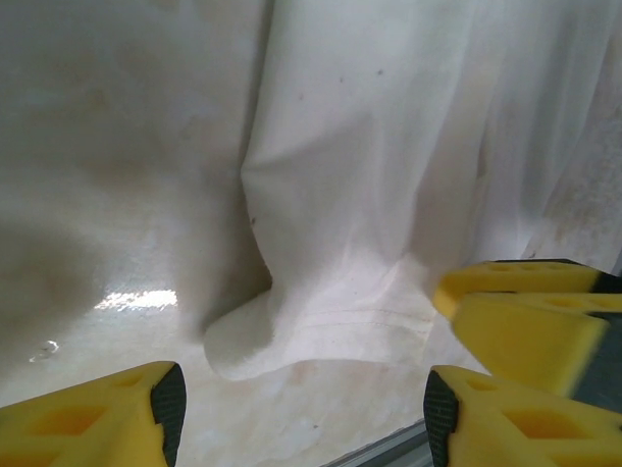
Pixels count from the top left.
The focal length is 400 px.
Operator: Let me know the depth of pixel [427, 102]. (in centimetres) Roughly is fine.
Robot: 17
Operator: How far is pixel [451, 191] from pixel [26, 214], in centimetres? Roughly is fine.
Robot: 18
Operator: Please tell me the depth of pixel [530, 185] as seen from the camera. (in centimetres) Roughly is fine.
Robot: 27
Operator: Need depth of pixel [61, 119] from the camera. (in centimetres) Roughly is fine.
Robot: 9
